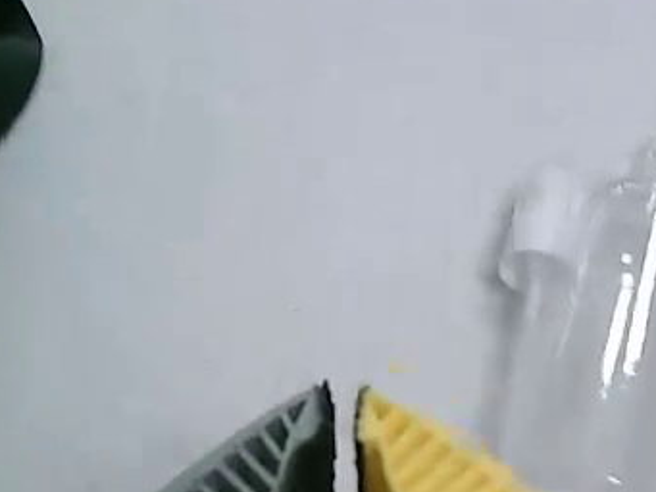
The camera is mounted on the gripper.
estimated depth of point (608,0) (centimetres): 34.3
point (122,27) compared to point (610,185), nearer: point (610,185)
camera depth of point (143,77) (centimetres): 41.3
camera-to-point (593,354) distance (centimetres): 25.6
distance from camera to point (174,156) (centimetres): 37.4
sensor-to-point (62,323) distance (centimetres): 33.7
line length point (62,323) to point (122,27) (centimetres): 17.3
